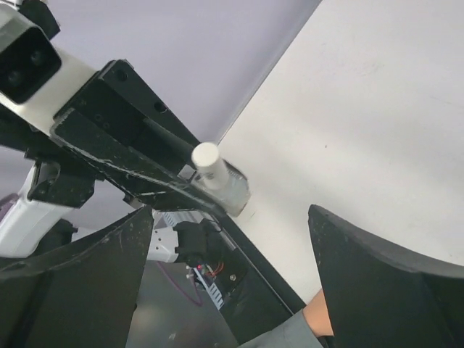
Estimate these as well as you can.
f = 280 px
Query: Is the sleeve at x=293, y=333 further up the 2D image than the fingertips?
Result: no
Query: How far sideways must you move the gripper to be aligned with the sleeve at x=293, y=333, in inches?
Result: right: 4.2 in
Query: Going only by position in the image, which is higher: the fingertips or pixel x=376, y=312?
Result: the fingertips
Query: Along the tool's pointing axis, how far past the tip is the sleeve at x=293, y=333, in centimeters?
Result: 1.8 cm
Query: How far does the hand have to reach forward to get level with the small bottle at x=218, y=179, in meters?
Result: 0.026 m
